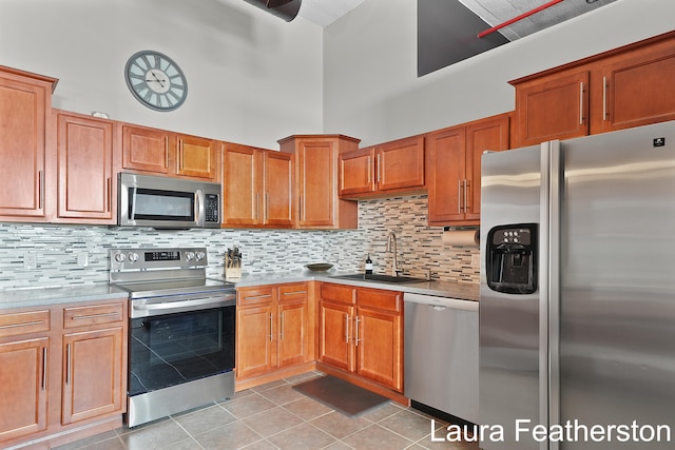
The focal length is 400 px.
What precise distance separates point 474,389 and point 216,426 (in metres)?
1.72

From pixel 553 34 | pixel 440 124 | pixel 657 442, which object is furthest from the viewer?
pixel 440 124

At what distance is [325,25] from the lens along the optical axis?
16.0 feet

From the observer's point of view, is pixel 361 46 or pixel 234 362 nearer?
pixel 234 362

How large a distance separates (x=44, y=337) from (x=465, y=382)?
102 inches

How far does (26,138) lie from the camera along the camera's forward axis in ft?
8.36

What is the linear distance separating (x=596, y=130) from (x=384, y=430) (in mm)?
2231

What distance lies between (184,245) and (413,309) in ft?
6.88

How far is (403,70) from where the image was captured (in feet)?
13.0

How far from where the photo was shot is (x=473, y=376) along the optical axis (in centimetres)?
252

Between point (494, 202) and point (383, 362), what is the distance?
5.20 feet

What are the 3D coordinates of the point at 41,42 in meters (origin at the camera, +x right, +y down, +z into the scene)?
(-2.24, -1.38, 3.03)

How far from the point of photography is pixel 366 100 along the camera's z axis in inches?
170

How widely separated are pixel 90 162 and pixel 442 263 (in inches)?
111

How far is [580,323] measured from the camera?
186 centimetres

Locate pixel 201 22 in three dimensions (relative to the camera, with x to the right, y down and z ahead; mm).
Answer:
(-1325, -1979, 3910)

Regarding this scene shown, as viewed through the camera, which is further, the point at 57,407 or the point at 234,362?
the point at 234,362

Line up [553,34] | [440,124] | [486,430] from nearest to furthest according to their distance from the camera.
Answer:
[486,430] < [553,34] < [440,124]

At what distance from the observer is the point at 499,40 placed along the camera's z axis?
3.15 metres

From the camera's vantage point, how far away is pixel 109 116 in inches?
126

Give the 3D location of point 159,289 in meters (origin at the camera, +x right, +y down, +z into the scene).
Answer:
(-1.25, 0.45, 2.82)

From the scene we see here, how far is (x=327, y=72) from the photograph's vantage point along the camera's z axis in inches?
190
